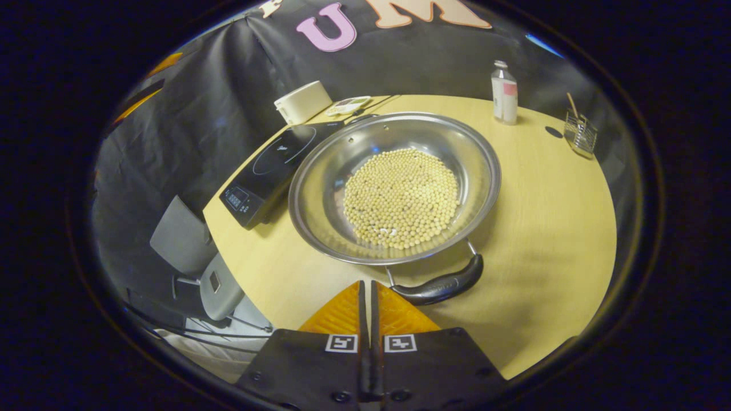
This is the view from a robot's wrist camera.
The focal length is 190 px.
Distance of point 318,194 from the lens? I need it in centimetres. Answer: 26.5 centimetres
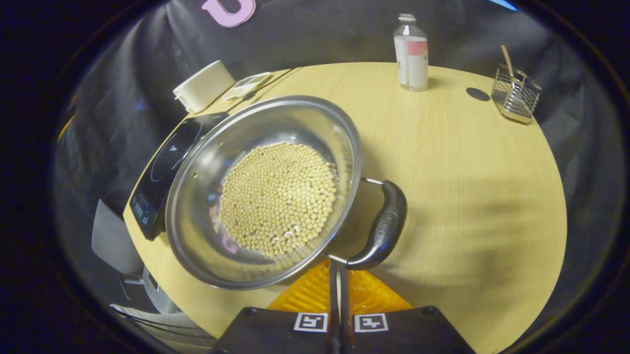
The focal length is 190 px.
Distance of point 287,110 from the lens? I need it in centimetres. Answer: 24.8 centimetres
